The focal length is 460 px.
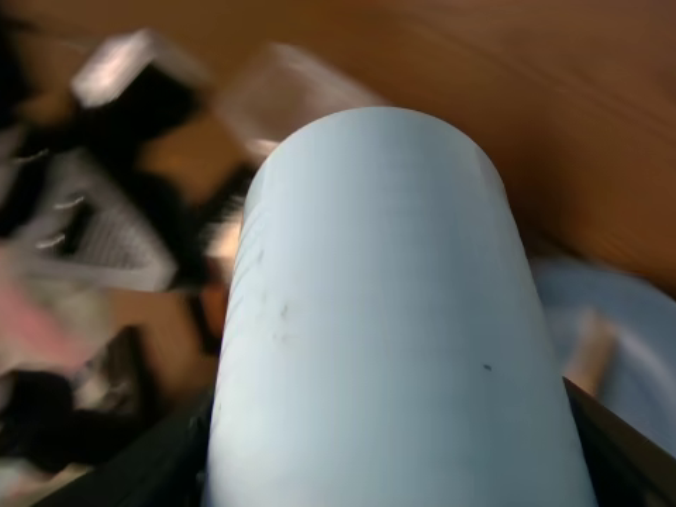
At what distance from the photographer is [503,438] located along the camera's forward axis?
61 mm

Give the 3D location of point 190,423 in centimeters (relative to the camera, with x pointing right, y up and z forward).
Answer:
(-2.4, -2.7, 7.6)

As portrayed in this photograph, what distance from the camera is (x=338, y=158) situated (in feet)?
0.30

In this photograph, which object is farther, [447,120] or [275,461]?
[447,120]

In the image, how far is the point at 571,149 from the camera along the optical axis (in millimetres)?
423

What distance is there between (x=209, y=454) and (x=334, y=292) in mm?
33

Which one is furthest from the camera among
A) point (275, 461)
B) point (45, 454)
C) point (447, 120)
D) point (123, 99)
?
point (447, 120)

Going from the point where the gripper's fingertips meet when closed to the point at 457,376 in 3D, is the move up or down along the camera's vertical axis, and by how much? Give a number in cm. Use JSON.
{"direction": "up", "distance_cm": 1.6}

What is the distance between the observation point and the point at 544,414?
0.07m

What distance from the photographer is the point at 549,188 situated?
0.41 meters

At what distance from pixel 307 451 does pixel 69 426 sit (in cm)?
49.4

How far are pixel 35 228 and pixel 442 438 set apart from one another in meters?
0.25

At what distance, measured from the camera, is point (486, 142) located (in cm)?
49.3

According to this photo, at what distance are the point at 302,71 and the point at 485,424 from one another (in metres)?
0.70

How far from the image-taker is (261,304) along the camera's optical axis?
0.08m

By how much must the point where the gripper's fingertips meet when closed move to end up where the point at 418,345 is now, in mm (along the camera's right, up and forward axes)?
(5, 21, -27)

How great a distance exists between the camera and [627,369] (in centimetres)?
29.9

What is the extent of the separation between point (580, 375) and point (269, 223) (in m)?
0.31

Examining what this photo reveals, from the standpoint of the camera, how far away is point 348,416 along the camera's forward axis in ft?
0.20

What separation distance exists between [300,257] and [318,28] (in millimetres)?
944

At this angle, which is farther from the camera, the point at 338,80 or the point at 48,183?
the point at 338,80

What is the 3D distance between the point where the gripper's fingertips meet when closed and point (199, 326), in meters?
0.52

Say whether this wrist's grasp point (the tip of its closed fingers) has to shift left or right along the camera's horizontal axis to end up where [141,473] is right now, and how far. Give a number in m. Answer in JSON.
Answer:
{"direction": "left", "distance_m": 0.033}

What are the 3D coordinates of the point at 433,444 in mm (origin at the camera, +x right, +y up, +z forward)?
(13, -25, 59)

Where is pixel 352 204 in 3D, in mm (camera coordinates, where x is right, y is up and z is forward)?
(3, 9, 85)

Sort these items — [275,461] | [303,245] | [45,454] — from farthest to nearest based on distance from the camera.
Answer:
1. [45,454]
2. [303,245]
3. [275,461]

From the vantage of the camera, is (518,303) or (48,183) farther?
(48,183)
